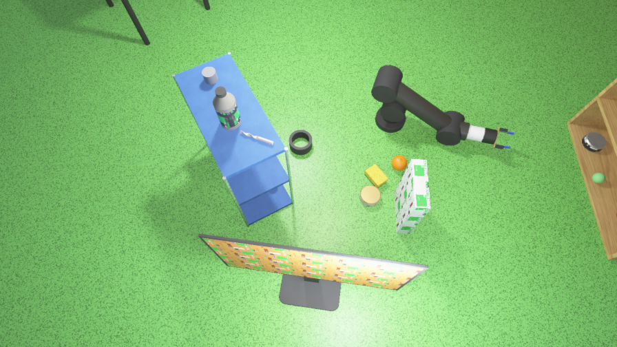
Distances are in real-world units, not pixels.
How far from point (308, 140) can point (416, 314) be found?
814mm

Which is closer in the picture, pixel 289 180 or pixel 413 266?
pixel 413 266

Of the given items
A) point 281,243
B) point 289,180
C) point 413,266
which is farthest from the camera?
point 281,243

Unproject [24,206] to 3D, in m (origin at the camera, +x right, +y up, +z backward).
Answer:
(-1.166, -0.137, -1.509)

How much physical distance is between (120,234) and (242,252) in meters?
0.704

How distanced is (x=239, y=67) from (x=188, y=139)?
458 mm

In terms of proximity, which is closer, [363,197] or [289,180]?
[289,180]

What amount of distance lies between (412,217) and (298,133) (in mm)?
615

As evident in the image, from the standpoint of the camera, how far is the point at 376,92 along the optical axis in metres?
1.459

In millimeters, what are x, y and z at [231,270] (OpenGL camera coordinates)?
(-293, -366, -1390)

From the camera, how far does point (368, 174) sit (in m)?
1.525

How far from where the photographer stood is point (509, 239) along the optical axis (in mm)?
1433

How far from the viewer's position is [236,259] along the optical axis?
3.693 feet

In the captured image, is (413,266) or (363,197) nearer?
(413,266)

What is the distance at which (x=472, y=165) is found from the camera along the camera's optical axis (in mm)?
1575

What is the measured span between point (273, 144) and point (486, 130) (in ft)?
3.075

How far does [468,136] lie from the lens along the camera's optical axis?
5.049ft

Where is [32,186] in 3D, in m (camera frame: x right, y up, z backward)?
(-1.165, -0.057, -1.548)

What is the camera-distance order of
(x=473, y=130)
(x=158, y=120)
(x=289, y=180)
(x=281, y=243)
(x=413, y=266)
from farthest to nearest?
(x=158, y=120)
(x=473, y=130)
(x=281, y=243)
(x=289, y=180)
(x=413, y=266)

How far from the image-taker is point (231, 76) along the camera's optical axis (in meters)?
1.223

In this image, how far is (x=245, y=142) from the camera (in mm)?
1112

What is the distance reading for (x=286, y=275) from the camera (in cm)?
136.9

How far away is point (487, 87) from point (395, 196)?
0.755 m
